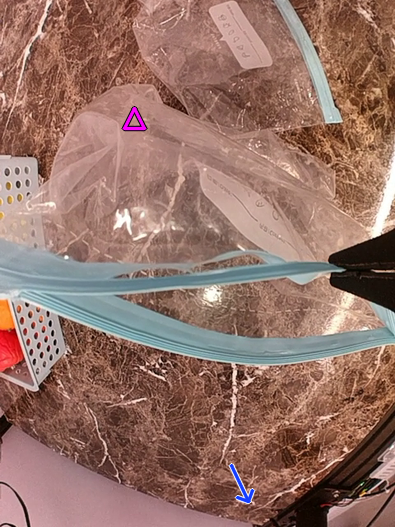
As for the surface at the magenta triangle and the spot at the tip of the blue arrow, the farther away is the spot at the tip of the blue arrow.
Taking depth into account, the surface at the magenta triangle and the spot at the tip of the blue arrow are 65 centimetres apart.
